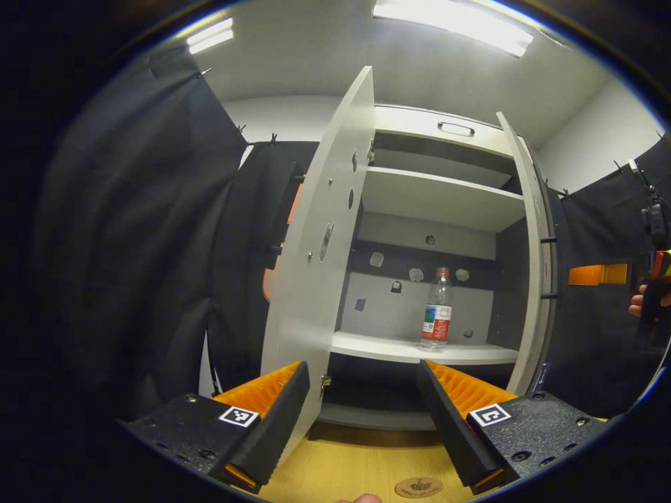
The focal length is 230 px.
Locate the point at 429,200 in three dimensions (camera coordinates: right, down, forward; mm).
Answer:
(256, -163, 562)

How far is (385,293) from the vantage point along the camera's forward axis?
659 mm

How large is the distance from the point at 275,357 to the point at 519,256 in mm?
647

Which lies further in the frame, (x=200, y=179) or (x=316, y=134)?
(x=316, y=134)

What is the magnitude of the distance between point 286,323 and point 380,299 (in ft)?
1.680

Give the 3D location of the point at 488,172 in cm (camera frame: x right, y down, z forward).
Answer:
(47.1, -28.7, 53.9)

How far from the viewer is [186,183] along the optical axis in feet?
2.233

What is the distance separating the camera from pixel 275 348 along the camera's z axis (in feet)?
0.555

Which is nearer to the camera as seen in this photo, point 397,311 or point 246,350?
point 397,311

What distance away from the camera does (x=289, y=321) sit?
193 millimetres

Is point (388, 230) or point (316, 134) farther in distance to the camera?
point (316, 134)

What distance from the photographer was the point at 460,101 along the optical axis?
132.1cm

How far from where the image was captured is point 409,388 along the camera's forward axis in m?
0.569

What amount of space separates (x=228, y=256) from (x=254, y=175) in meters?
0.493

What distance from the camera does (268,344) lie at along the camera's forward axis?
17.0 cm

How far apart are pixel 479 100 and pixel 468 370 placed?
223.1 centimetres

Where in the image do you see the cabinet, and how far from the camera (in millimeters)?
(443, 199), 537 millimeters

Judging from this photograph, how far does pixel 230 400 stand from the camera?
79 millimetres
